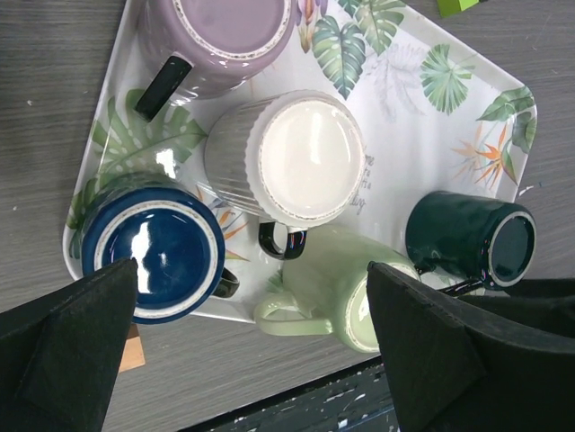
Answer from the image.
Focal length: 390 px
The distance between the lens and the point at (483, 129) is 45 cm.
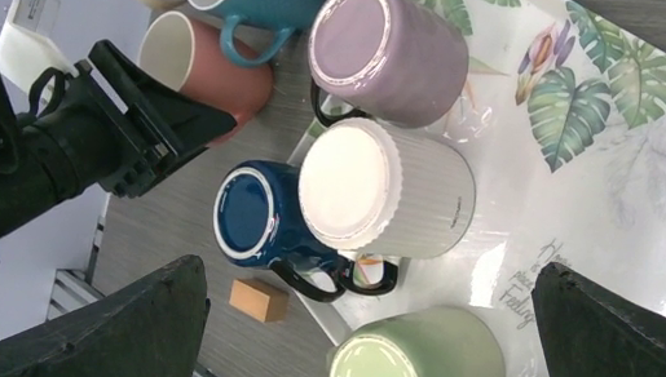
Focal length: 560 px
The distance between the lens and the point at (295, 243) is 42 cm.
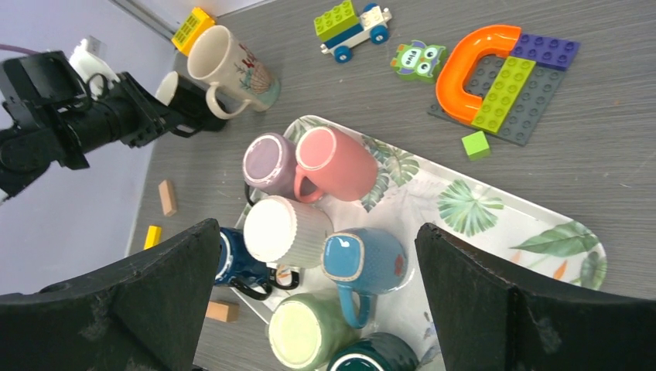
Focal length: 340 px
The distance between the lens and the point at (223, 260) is 46 cm.
